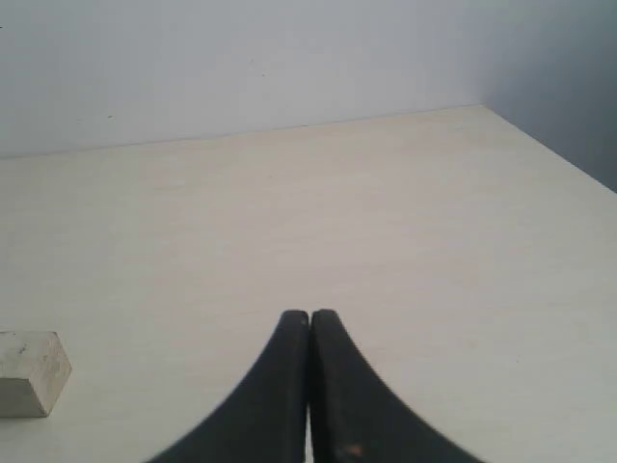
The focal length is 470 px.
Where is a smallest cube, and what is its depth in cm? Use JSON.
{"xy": [31, 372], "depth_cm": 29.3}
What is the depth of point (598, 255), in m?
0.425
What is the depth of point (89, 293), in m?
0.400
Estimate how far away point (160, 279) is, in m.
0.412
